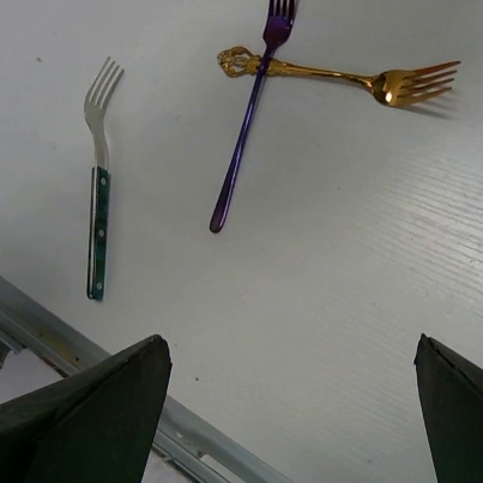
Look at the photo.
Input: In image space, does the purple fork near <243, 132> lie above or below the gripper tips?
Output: above
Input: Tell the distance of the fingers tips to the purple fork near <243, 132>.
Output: ~26.7cm
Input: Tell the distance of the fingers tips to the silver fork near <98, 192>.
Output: ~33.1cm
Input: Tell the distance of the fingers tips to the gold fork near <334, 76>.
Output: ~26.7cm
